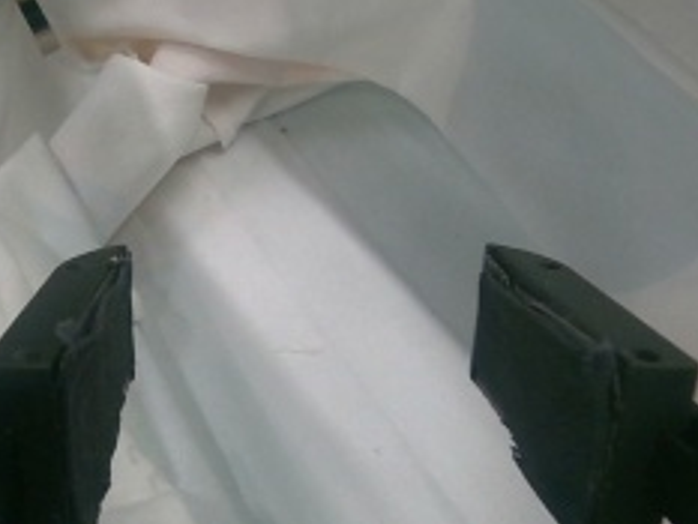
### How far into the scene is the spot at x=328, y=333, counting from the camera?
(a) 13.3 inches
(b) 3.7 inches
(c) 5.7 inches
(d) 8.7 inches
(d) 8.7 inches

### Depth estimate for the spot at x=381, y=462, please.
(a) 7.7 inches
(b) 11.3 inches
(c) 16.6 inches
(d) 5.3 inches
(a) 7.7 inches

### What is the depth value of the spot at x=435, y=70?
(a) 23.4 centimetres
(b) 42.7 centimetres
(a) 23.4 centimetres

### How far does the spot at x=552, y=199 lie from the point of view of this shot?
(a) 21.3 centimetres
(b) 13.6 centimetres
(a) 21.3 centimetres

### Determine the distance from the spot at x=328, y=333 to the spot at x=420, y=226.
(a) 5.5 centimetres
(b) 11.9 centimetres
(a) 5.5 centimetres

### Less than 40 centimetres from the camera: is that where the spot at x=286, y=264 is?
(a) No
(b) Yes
(b) Yes

